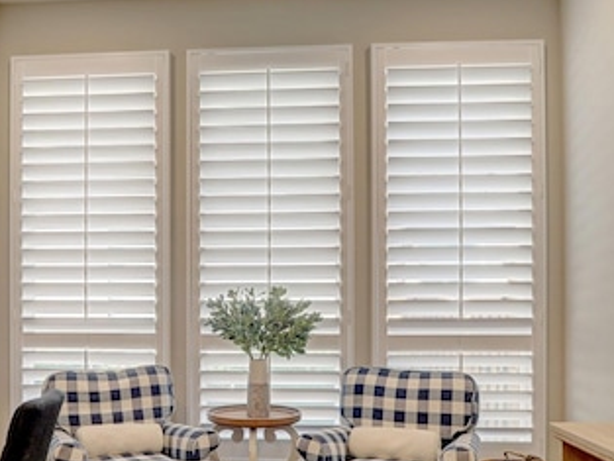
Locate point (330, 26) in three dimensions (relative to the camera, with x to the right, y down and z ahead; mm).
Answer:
(121, -1220, 4429)

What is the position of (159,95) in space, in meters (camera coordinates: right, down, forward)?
(-0.91, -0.82, 4.30)

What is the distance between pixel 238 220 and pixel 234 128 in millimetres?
559

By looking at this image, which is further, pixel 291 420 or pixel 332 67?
pixel 332 67

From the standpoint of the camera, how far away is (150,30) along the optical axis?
4.39 metres

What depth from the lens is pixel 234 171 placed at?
14.0ft

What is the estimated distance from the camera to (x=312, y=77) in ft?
14.2

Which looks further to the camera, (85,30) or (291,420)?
(85,30)

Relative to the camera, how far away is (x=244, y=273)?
4.19 m

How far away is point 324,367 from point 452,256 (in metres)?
0.99

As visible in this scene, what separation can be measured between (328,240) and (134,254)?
1.18 meters

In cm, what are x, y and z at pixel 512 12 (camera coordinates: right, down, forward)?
(119, -127, 448)

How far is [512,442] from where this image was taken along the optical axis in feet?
13.7

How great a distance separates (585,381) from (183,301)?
232cm

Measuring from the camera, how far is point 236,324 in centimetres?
370

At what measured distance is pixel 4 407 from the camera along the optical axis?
4121 millimetres

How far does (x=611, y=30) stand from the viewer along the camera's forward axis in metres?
3.84

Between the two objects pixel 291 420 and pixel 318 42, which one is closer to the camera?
pixel 291 420

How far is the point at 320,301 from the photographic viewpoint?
419 cm

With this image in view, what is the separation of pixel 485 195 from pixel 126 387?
234 cm

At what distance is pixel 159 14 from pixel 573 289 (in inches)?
116
